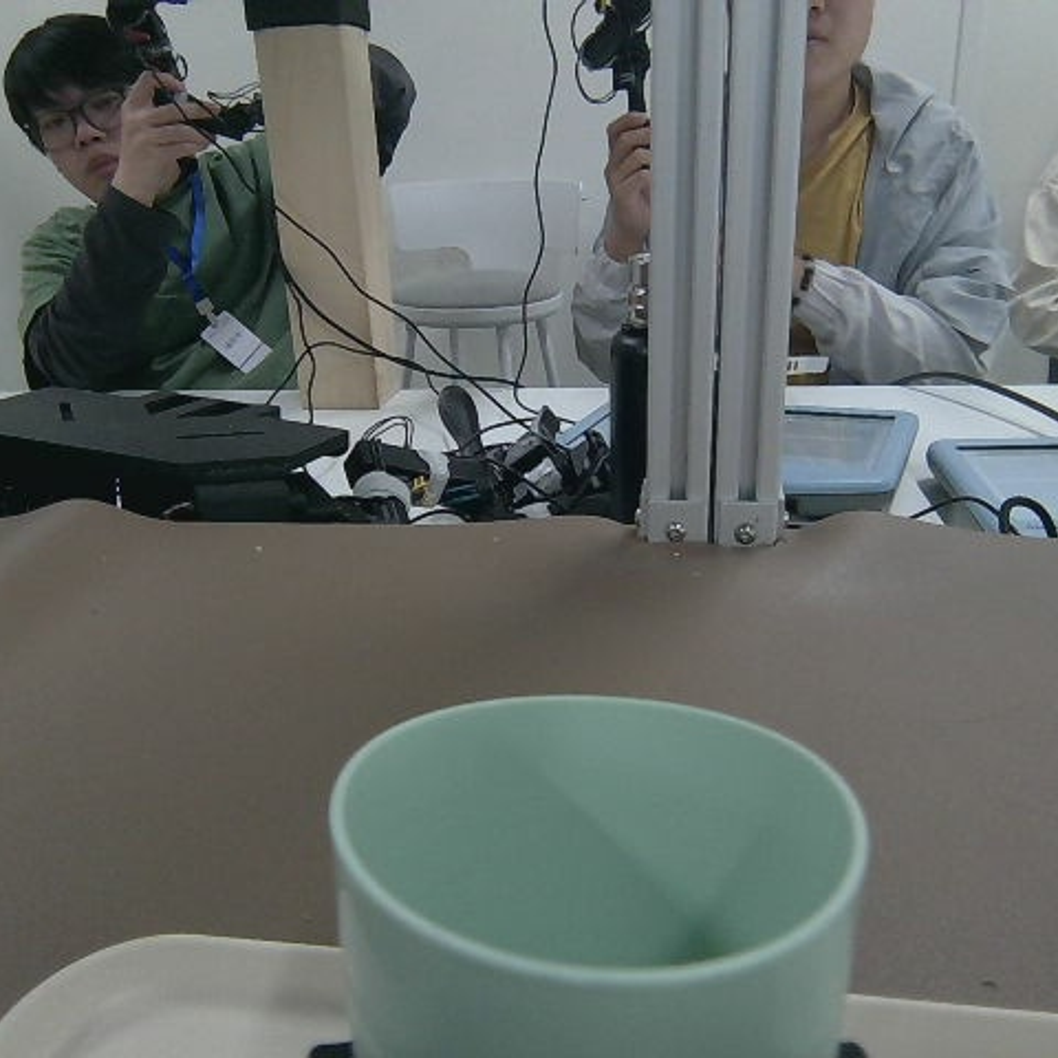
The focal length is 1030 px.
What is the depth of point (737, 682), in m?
0.39
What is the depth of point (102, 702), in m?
0.40
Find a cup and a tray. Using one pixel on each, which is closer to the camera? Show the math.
Cup: at (578, 876), depth: about 18.5 cm
Tray: at (155, 997), depth: about 25.8 cm
Depths: 18.5 < 25.8
Closer: cup
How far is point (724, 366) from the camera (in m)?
0.48
